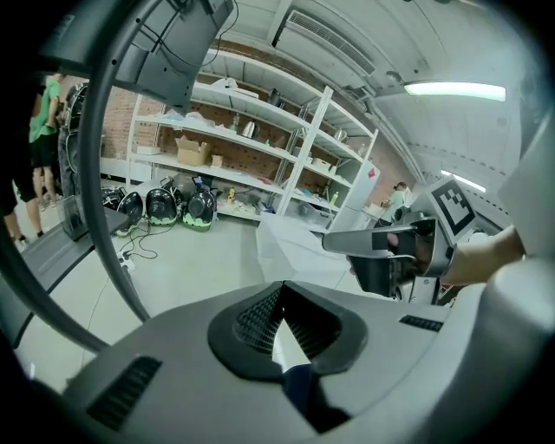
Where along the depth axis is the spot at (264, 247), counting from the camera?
~1.20 metres.

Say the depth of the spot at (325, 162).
~1.83 metres.

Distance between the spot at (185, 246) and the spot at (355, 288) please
~1.86 metres.

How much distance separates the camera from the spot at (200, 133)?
~1.51 metres.

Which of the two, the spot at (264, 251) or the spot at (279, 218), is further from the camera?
The spot at (279, 218).

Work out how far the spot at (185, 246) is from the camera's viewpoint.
~1.01 metres.

